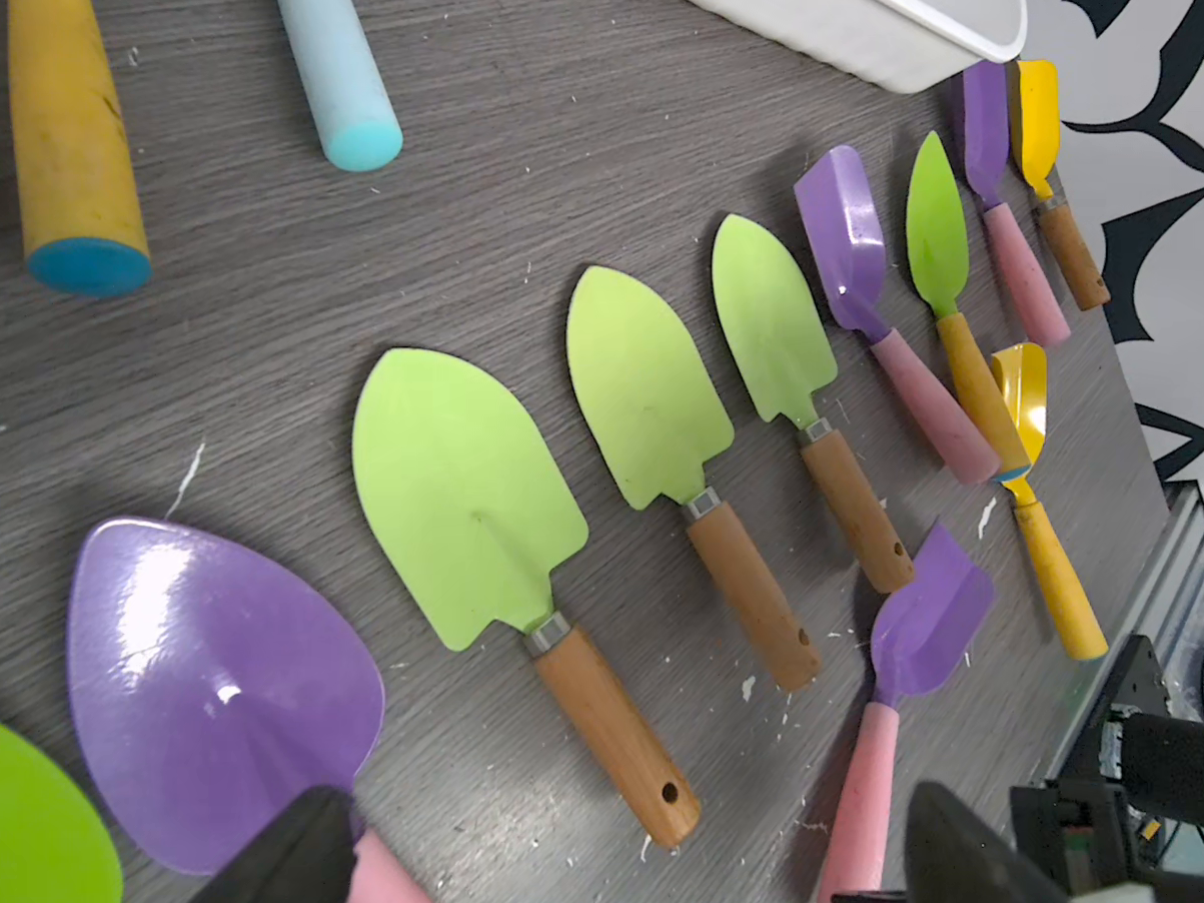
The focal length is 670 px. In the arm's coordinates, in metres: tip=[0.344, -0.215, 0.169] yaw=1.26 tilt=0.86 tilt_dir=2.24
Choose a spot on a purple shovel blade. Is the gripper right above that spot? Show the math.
Purple shovel blade: at (223, 681)
Spot straight below the gripper: (366, 704)
Offset right in the image: about -0.041 m
Offset up in the image: about 0.009 m
Image right, in the arm's axes = (cos(yaw), sin(yaw)) = (cos(1.26), sin(1.26)) = (0.306, 0.952)
Image up, in the arm's axes = (-sin(yaw), cos(yaw)) = (-0.952, 0.306)
Move = offset right * image right + offset up * image up = -0.041 * (0.306, 0.952) + 0.009 * (-0.952, 0.306) = (-0.021, -0.036) m
Target = tip + move = (0.344, -0.215) + (-0.021, -0.036) = (0.323, -0.251) m
Length of the move = sqrt((-0.021)^2 + (-0.036)^2) = 0.042 m
Lined up (within 0.02 m)? 0.042 >= 0.02, so no
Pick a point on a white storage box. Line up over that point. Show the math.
White storage box: at (897, 1)
Spot straight below the gripper: (366, 704)
Offset right in the image: about 0.210 m
Offset up in the image: about 0.297 m
Image right, in the arm's axes = (cos(yaw), sin(yaw)) = (cos(1.26), sin(1.26)) = (0.306, 0.952)
Image up, in the arm's axes = (-sin(yaw), cos(yaw)) = (-0.952, 0.306)
Move = offset right * image right + offset up * image up = 0.210 * (0.306, 0.952) + 0.297 * (-0.952, 0.306) = (-0.218, 0.291) m
Target = tip + move = (0.344, -0.215) + (-0.218, 0.291) = (0.126, 0.076) m
Length of the move = sqrt((-0.218)^2 + 0.291^2) = 0.364 m
Lined up to begin with (within 0.02 m)? 0.364 >= 0.02, so no
